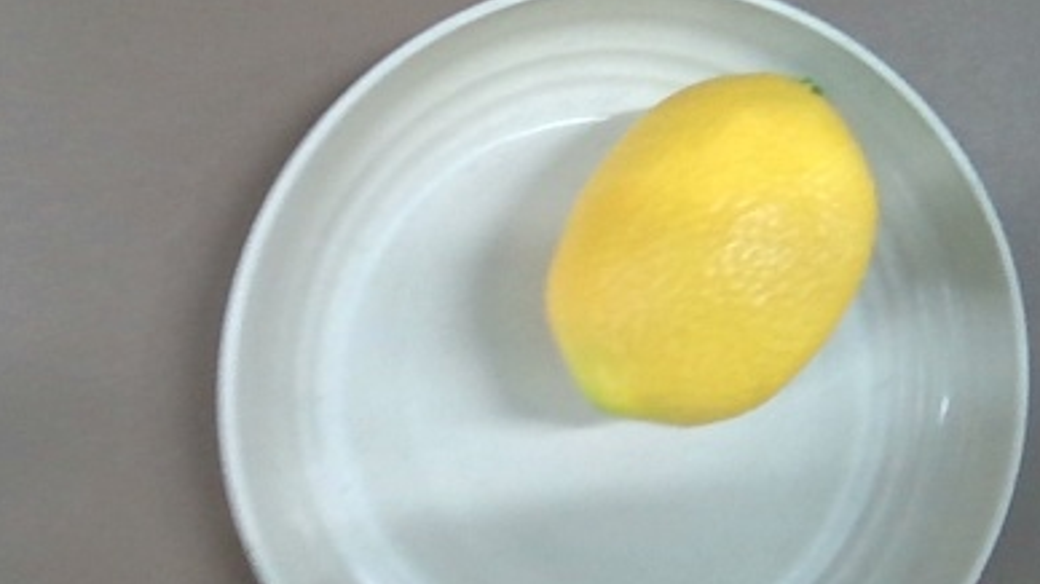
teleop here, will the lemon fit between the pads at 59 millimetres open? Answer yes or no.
no
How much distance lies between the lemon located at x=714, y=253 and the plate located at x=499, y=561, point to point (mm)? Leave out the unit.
99
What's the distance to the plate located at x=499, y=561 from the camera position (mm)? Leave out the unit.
259
